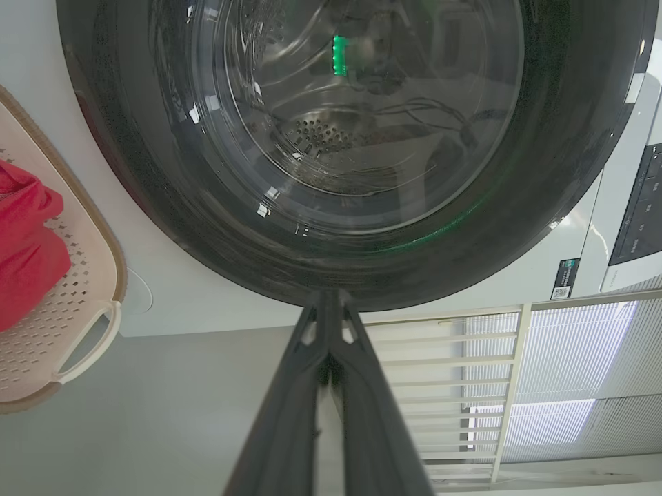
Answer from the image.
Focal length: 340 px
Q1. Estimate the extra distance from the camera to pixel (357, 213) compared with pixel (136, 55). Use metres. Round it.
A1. approx. 0.13 m

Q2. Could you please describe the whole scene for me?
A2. A white front-loading washing machine with a dark round door fills much of the view, and a pale perforated basket holding red fabric is at the left. A plain pale surface and a window area with white bars are at the bottom. The dark gripper reaches in from the bottom edge.

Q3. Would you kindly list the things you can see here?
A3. Washing machine, basket, red fabric, barred window, gripper

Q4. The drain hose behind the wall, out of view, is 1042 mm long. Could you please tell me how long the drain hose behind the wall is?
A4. 1042 mm

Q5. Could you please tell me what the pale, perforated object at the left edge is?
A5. It is a plastic laundry basket.

